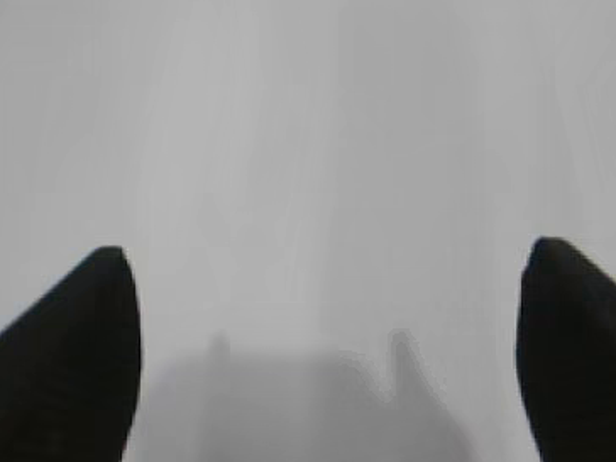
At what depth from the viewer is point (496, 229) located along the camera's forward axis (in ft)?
1.02

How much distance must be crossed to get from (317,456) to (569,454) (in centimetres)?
17.6

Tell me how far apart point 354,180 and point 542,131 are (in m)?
0.08

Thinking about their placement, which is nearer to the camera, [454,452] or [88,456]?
[88,456]

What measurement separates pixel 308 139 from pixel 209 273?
68mm

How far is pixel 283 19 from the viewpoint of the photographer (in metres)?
0.36

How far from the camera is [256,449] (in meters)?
0.27

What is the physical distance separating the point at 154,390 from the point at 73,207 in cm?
7.8

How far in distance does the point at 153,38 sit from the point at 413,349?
174 millimetres

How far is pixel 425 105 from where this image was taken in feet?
1.11

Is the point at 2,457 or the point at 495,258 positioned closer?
the point at 2,457

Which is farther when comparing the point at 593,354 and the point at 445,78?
the point at 445,78

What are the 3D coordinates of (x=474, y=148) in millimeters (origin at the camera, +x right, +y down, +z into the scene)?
(66, -33, 327)

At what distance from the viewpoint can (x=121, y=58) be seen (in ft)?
1.15

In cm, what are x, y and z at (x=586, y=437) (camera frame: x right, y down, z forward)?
(3.2, 2.4, 9.8)

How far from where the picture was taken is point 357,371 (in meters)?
0.28

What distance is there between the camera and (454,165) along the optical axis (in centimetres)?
32.3

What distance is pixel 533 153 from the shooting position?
326 millimetres

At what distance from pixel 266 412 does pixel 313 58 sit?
150 millimetres

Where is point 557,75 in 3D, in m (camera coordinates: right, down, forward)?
(0.106, -0.066, 0.345)

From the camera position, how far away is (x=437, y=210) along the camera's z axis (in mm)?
313
